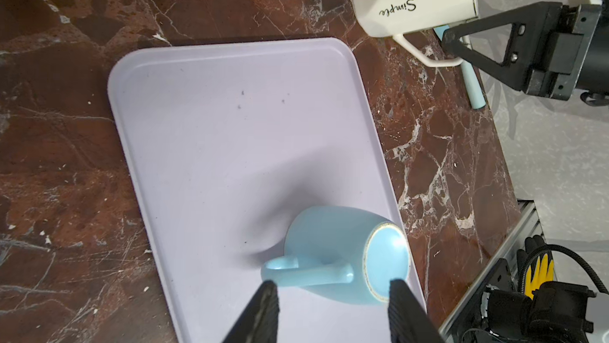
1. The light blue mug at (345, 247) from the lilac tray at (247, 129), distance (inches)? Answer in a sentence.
The lilac tray at (247, 129) lies at a distance from the light blue mug at (345, 247) of about 5.7 inches.
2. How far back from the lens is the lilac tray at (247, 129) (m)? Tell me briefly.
The lilac tray at (247, 129) sits 0.293 metres from the camera.
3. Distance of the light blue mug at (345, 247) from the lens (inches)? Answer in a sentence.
Measured from the camera, the light blue mug at (345, 247) is 9.2 inches away.
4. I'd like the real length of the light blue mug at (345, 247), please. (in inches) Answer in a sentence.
The longest visible dimension of the light blue mug at (345, 247) is 4.7 inches.
